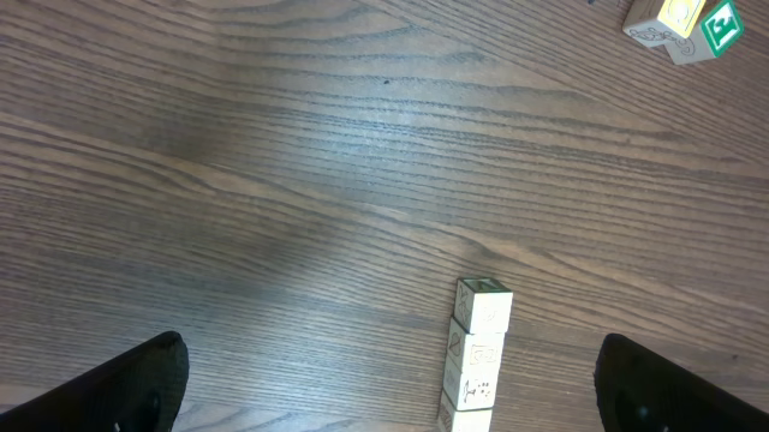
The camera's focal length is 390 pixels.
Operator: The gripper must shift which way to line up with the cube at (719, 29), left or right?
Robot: right
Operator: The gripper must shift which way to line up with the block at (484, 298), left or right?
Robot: right
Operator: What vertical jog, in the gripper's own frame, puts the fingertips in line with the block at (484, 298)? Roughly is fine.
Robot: down: 0.10 metres
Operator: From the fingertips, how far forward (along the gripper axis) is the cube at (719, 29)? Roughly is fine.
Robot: 0.23 metres
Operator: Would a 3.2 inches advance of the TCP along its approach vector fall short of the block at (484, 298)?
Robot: yep
